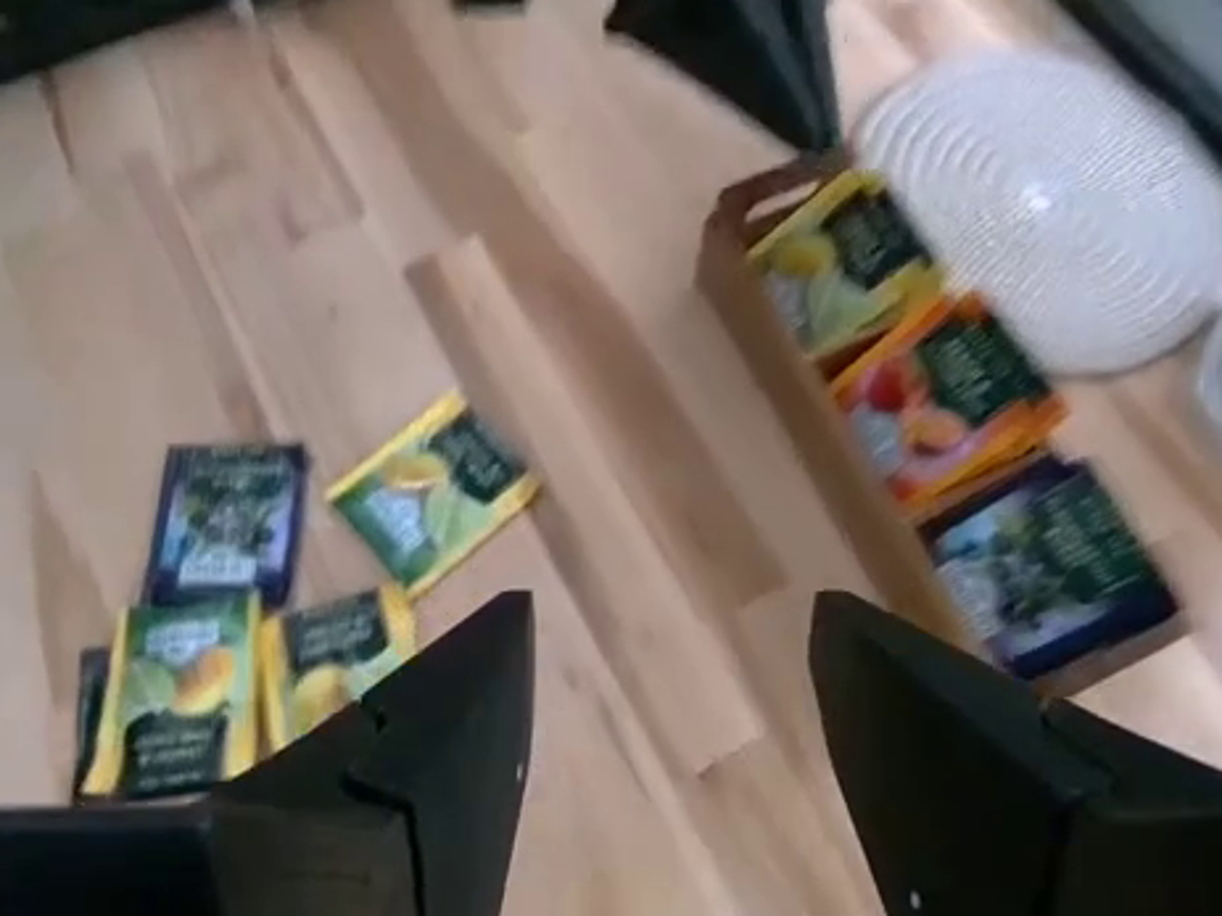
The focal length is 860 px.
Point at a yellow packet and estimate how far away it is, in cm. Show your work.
Position in the image: (178, 721)
Opposite edges: (105, 695), (253, 698)
Span in pixels = sqrt((253 - 105)**2 + (698 - 695)**2) = 148 px
Physical span ~ 6.3 cm
Depth = focal length * physical span / span in pixels = 860 * 6.3 / 148 = 36.6 cm
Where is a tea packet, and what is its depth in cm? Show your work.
Position in the image: (442, 487)
Opposite edges: (370, 545), (498, 438)
Span in pixels = sqrt((498 - 370)**2 + (545 - 438)**2) = 167 px
Physical span ~ 7.4 cm
Depth = focal length * physical span / span in pixels = 860 * 7.4 / 167 = 38.1 cm
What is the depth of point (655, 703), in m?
0.355
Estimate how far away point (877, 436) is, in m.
0.352
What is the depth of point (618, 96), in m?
0.470
